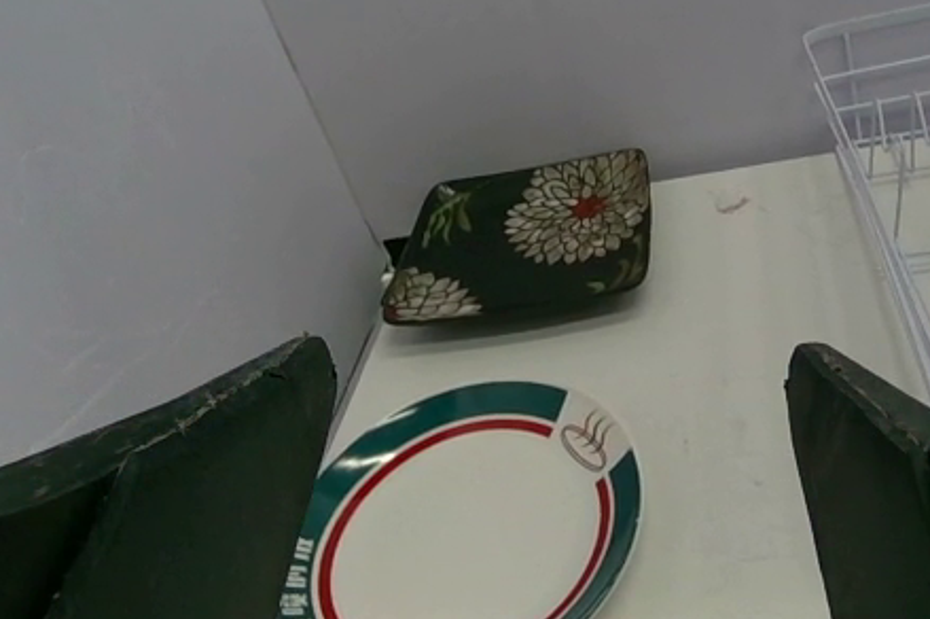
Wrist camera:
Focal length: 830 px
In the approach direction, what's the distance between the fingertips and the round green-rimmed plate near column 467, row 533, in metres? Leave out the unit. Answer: 0.088
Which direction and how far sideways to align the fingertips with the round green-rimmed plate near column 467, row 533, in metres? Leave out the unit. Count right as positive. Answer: -0.058
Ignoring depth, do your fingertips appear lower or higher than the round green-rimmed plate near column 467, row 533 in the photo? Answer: higher
